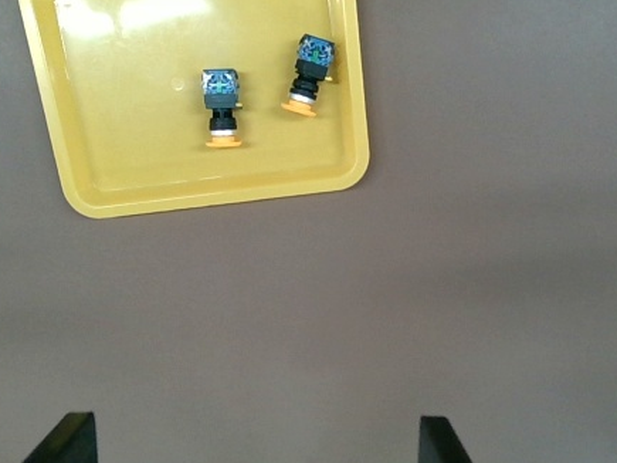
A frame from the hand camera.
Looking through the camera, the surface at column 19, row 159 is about 61.0 centimetres away.
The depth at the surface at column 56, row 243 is 63.6 centimetres.
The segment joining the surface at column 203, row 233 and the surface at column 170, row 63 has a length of 19.1 centimetres.
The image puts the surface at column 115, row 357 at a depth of 67.5 centimetres.
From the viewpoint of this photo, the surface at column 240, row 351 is 67.3 centimetres away.
